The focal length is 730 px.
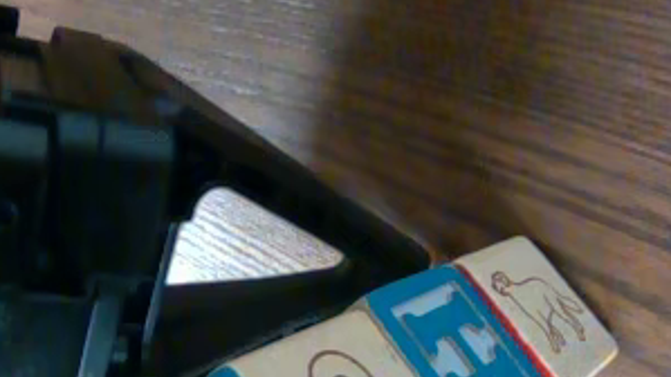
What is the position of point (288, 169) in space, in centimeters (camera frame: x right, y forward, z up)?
(-0.9, 13.1, 0.3)

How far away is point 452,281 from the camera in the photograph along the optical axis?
139mm

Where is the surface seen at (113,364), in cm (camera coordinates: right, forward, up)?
(-3.9, 12.2, -3.1)

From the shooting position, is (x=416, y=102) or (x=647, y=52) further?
(x=416, y=102)

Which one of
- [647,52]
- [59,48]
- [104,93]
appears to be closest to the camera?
[104,93]

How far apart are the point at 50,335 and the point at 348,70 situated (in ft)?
0.384

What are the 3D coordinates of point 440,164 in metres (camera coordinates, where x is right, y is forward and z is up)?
(0.023, 0.175, 0.005)

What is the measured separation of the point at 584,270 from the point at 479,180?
0.093ft

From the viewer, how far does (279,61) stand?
0.635ft

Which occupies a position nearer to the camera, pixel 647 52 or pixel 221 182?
pixel 221 182

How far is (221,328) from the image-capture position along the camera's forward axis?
142 mm

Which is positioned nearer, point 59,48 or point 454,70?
point 59,48

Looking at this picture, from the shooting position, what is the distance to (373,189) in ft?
0.599

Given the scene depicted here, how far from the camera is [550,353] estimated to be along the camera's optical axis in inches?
5.62

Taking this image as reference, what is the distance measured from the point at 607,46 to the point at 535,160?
0.084ft

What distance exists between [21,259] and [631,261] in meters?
0.122

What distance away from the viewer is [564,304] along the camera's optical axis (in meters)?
0.155

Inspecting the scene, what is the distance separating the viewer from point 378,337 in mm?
118

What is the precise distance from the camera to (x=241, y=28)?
0.653ft

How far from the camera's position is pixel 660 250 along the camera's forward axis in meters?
0.155

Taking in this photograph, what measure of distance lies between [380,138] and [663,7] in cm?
6.1

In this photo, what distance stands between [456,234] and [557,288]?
2.5 cm

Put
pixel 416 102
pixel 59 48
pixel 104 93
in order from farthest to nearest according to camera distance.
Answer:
pixel 416 102 > pixel 59 48 > pixel 104 93
